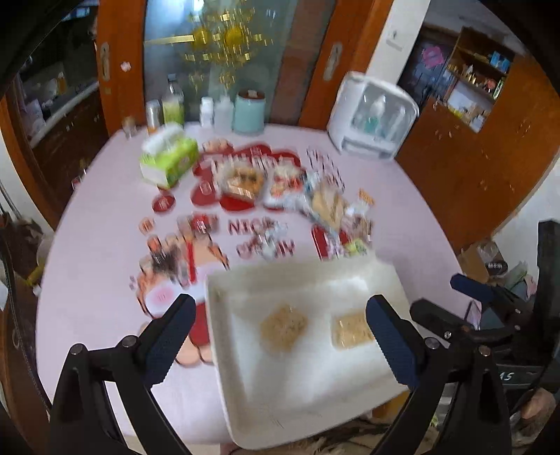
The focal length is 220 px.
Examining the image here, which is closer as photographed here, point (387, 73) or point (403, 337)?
point (403, 337)

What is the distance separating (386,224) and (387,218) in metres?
0.027

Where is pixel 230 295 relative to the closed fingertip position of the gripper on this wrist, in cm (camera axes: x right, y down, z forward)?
(-8.0, 6.2, 21.3)

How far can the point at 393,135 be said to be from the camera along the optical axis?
2.065ft

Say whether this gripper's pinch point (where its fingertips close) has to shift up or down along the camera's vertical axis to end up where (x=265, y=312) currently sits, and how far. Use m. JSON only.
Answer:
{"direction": "down", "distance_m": 0.091}

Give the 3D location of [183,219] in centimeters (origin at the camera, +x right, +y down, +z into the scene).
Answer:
(-19.8, -3.7, 41.7)

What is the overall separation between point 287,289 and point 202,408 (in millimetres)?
253

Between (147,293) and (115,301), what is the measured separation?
68 millimetres

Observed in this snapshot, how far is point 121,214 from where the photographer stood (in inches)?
15.26

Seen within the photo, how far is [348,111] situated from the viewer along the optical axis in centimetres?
58.4

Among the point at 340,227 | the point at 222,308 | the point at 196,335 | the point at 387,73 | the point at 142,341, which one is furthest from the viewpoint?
the point at 387,73

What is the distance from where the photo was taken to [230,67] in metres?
0.539

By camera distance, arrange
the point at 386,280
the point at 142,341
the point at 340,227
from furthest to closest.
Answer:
1. the point at 340,227
2. the point at 386,280
3. the point at 142,341

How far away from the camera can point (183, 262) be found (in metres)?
0.364

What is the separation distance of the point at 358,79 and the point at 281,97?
11.89 inches

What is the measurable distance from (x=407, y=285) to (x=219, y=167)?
21.46 inches

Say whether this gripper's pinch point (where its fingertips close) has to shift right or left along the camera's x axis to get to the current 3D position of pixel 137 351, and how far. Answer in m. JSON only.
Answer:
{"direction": "left", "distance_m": 0.054}

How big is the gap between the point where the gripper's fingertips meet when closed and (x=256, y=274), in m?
0.185

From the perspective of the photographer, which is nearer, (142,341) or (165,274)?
(142,341)

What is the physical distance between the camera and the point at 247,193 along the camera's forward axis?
1.477ft

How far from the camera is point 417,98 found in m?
2.005

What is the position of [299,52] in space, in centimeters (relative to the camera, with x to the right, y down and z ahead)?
(7.2, -63.2, 53.4)

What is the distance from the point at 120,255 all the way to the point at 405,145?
8.586ft

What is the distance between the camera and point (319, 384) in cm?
28.7

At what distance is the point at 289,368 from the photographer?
296mm

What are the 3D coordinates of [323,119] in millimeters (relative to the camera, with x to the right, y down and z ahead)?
(181, -469, 753)

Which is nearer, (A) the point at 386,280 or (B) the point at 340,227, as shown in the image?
(A) the point at 386,280
